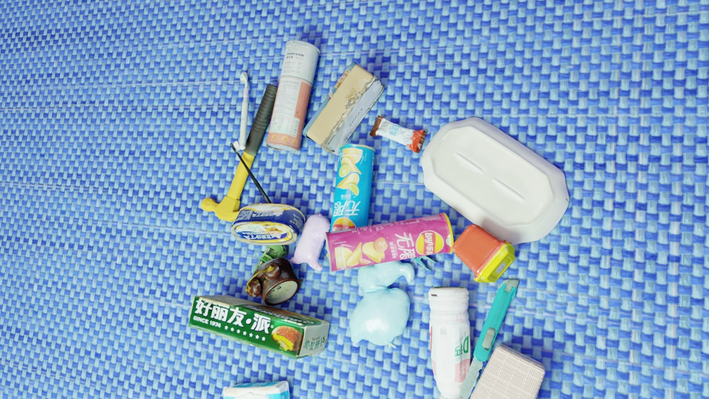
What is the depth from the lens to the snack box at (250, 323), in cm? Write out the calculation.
Opposite edges: (191, 308), (325, 343)
Actual span parallel to the image plane ≈ 26.0 cm
Span in pixels = sqrt((325 - 191)^2 + (343 - 308)^2) = 138 px
Focal length ≈ 510 px
Distance = focal length * actual span / span in pixels = 510 * 26.0 / 138 = 96.1 cm
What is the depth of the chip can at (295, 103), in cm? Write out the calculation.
Opposite edges: (303, 41), (280, 149)
Actual span parallel to the image plane ≈ 22.4 cm
Span in pixels = sqrt((303 - 280)^2 + (149 - 41)^2) = 110 px
Distance = focal length * actual span / span in pixels = 510 * 22.4 / 110 = 103.9 cm
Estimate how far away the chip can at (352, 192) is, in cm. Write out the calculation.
Opposite edges: (356, 144), (348, 229)
Actual span parallel to the image plane ≈ 15.9 cm
Span in pixels = sqrt((356 - 348)^2 + (229 - 144)^2) = 85 px
Distance = focal length * actual span / span in pixels = 510 * 15.9 / 85 = 95.4 cm
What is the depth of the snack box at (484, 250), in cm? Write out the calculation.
Opposite edges: (459, 235), (503, 272)
Actual span parallel to the image plane ≈ 9.5 cm
Span in pixels = sqrt((503 - 459)^2 + (272 - 235)^2) = 57 px
Distance = focal length * actual span / span in pixels = 510 * 9.5 / 57 = 85.0 cm
